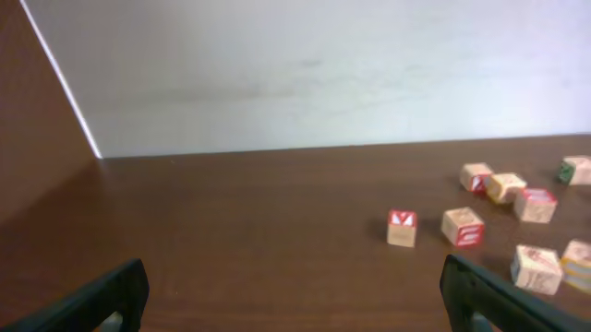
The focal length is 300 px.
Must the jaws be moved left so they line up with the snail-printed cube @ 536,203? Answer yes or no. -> no
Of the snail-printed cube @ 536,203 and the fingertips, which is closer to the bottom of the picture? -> the fingertips
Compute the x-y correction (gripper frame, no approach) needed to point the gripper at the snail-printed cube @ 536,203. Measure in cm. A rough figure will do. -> 29 to the right; 12 down
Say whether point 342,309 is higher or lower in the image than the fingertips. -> lower
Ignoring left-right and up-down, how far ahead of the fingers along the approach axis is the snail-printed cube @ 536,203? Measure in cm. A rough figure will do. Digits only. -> 23
